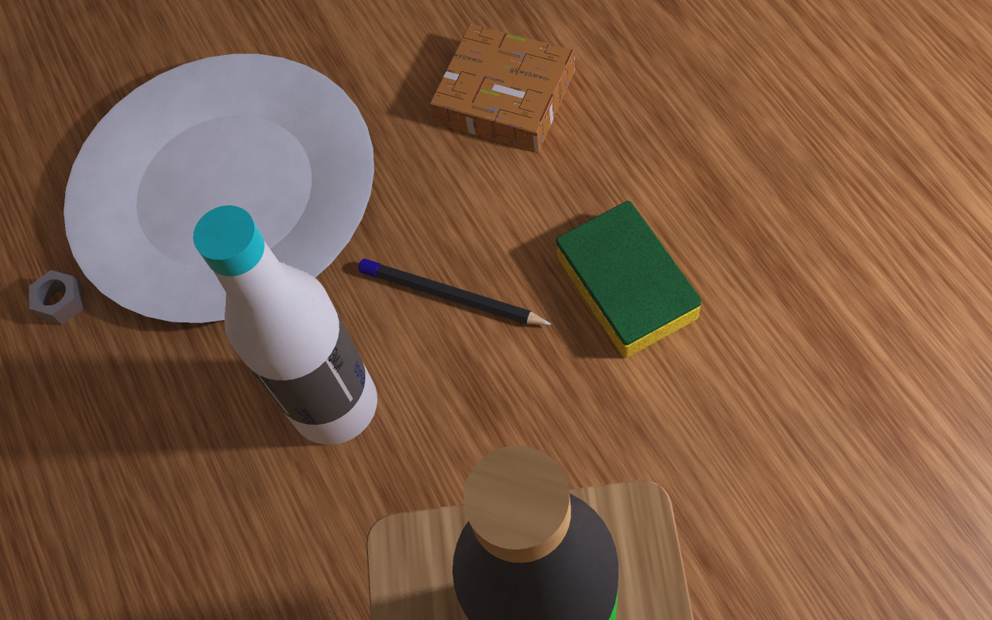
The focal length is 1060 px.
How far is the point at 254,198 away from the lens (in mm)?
789

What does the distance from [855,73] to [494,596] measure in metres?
0.58

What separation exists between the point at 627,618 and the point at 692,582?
0.494 ft

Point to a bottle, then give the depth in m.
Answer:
(287, 331), 0.566 m

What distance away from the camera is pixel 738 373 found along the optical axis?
0.70 meters

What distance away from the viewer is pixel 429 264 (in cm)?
75.6

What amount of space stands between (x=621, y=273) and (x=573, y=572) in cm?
38.3

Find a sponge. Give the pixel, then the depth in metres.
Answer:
(628, 278), 0.706 metres

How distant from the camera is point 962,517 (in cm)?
64.6

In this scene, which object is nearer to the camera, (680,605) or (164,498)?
(680,605)

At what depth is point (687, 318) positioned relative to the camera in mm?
707

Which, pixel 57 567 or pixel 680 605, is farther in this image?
pixel 57 567

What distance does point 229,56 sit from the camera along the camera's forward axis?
83.3 cm

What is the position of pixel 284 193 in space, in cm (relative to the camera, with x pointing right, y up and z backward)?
(-15.7, 8.7, -78.8)

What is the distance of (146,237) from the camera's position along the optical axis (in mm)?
782

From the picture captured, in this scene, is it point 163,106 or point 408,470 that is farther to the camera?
point 163,106

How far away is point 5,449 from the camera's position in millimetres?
723

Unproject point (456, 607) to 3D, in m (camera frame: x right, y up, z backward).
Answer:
(-0.019, -0.144, -0.515)

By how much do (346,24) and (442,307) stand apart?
0.888ft
